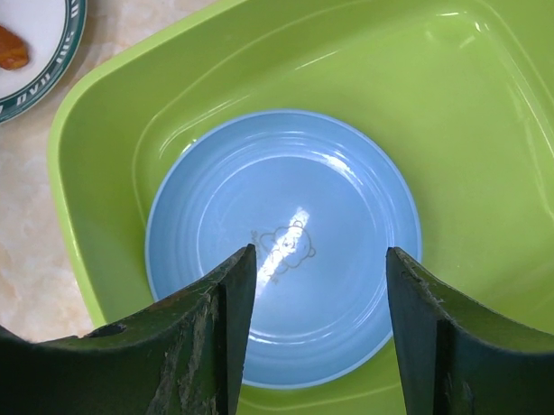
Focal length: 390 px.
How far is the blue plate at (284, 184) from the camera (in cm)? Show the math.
Actual size ~ 20.3 cm
Edges: (188, 149), (389, 338)
Size in pixels = sqrt((389 - 188)**2 + (338 - 149)**2) = 276 px
Depth = focal length * actual size / size in pixels = 390 * 20.3 / 276 = 28.7 cm
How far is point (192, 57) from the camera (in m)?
0.264
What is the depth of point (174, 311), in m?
0.085
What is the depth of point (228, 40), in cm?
26.5
